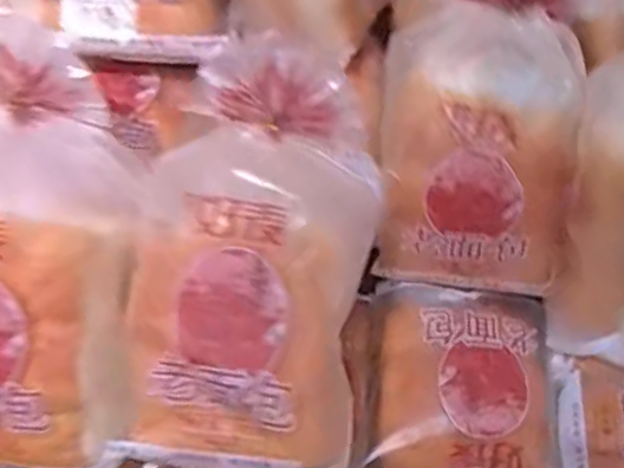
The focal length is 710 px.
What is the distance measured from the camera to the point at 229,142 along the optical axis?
1.480 ft

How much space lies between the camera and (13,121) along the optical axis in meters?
0.447

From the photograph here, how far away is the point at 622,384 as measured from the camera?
1.686 feet

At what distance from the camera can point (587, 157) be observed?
1.456 ft

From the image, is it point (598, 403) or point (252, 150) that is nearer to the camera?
point (252, 150)

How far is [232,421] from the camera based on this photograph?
1.432ft

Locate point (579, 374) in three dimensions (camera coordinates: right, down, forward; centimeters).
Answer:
(20.4, 10.7, 52.8)

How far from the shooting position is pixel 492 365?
0.521 meters

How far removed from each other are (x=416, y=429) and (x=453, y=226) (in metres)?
0.149

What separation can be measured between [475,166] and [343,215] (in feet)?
0.304

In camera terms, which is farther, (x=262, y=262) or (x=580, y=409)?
(x=580, y=409)

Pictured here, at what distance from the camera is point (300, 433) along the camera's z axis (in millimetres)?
440

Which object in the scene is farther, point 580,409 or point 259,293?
point 580,409

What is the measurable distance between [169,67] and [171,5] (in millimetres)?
60

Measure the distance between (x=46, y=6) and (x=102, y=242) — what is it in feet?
0.641

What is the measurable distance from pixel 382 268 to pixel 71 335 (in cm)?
24.0

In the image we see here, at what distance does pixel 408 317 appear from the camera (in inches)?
22.12

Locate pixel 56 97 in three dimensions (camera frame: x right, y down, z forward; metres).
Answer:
(-0.155, -0.083, 0.452)

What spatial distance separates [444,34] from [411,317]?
217 millimetres

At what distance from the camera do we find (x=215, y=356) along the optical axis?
422 millimetres

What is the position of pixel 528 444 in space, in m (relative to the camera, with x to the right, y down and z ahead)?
(0.148, 0.144, 0.477)
